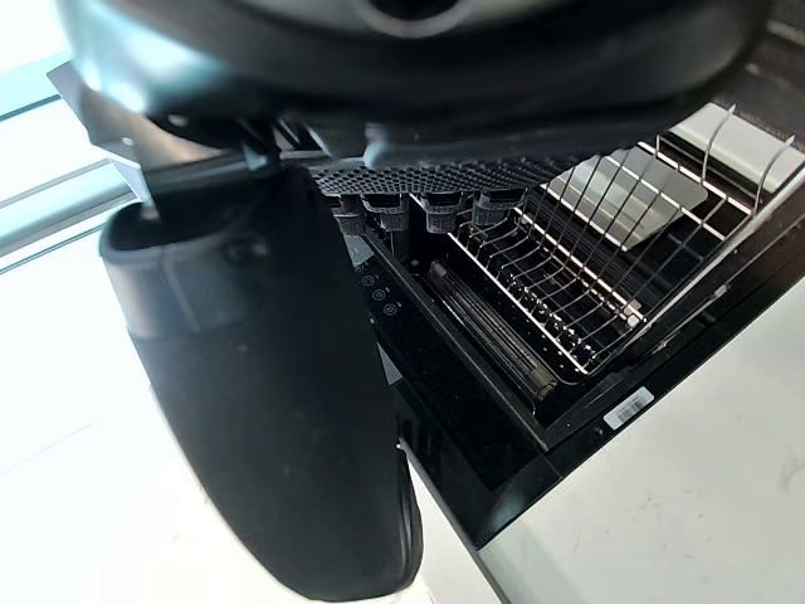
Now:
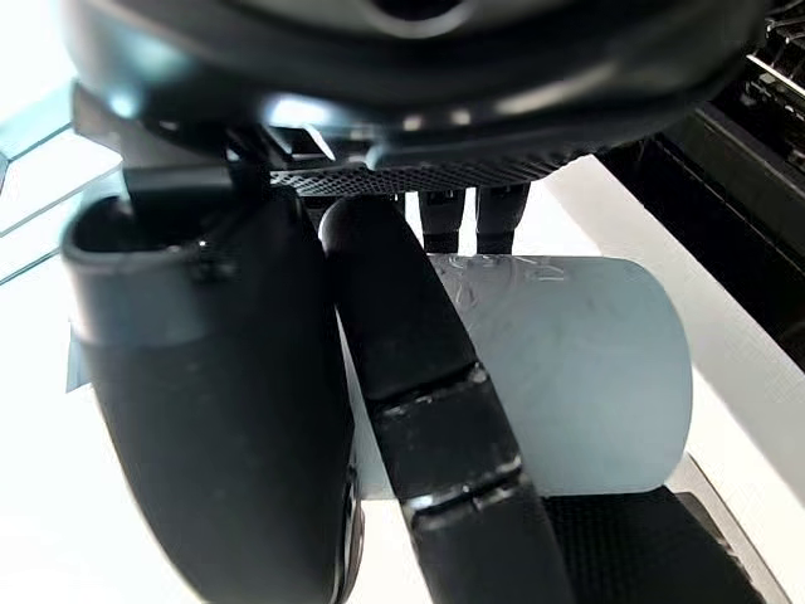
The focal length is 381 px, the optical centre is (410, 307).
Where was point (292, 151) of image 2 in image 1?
on the gripper
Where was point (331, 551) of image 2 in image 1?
on the gripper
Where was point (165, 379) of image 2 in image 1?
moved
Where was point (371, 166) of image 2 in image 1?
on the gripper
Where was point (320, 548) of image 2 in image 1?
on the gripper
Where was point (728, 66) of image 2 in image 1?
on the gripper
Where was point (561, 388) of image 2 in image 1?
out of view
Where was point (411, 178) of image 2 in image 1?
on the gripper
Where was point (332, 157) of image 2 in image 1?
on the gripper
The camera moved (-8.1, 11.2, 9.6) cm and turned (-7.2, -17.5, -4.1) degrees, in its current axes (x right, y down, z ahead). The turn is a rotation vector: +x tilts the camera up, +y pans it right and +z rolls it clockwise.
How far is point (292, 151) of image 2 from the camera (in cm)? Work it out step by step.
In image 1: it moves with the camera, so can't triangulate
Estimated depth ≈ 6.2 cm
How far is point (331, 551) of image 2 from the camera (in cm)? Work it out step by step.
In image 1: it moves with the camera, so can't triangulate
Estimated depth ≈ 6.7 cm
